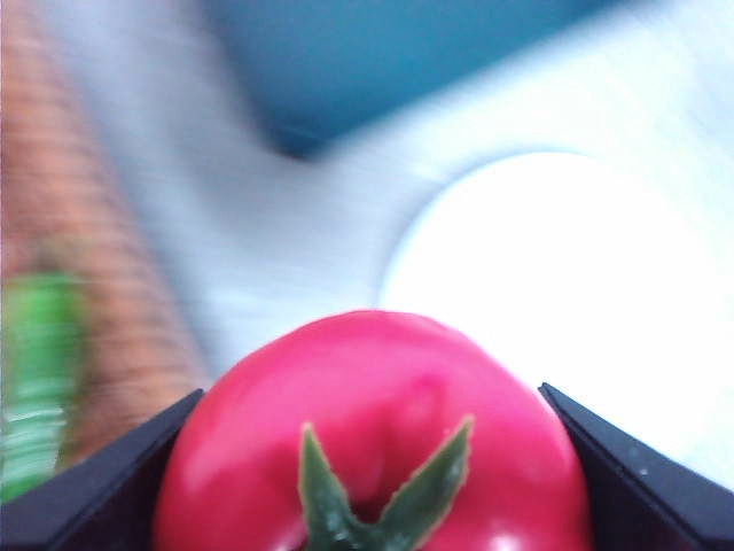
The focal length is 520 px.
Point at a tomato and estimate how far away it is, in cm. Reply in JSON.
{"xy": [383, 383], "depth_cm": 8.1}
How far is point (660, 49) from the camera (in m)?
0.313
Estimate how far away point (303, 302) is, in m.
0.275
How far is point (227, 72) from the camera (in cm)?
27.5
